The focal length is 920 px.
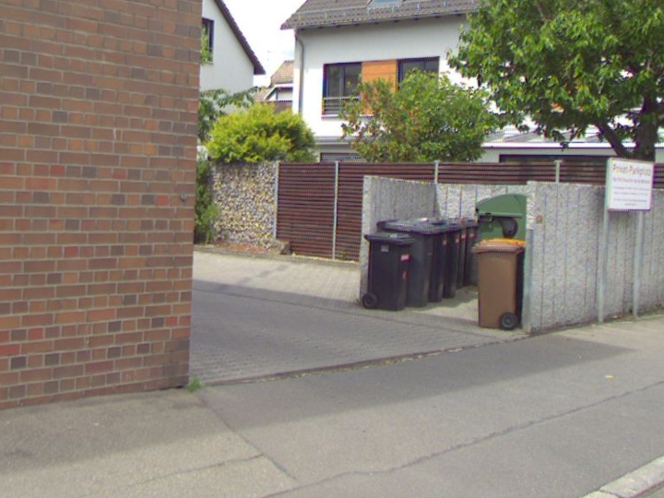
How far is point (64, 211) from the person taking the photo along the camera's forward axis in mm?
5604

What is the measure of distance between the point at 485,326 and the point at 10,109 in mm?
6519

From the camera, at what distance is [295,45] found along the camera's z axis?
3116 cm

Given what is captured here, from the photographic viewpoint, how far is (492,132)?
2329 cm

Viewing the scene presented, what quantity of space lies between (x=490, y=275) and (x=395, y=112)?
863 cm

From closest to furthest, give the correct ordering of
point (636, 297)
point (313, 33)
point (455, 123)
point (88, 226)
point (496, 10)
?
point (88, 226)
point (636, 297)
point (496, 10)
point (455, 123)
point (313, 33)

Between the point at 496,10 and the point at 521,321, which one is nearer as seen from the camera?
the point at 521,321

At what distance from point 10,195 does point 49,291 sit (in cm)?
65

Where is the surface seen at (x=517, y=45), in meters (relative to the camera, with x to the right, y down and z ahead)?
(2.88, -3.15, 15.49)

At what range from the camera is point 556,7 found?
16951 mm

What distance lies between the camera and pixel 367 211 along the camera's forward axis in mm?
11995

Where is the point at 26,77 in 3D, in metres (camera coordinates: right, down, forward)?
(-1.85, -1.01, 5.33)

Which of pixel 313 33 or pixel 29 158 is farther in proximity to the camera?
pixel 313 33

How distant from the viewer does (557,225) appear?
437 inches

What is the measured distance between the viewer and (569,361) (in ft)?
29.4

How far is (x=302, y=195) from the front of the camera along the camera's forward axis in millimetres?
18588

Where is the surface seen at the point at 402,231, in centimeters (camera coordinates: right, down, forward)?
(82, -21, 1185)

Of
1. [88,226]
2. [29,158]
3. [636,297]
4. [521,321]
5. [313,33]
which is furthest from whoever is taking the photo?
[313,33]

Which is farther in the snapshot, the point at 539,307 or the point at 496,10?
the point at 496,10

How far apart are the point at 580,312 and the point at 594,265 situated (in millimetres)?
603

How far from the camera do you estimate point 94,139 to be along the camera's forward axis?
576 cm

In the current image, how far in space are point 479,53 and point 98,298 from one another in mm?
11654

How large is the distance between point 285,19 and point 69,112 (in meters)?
26.0
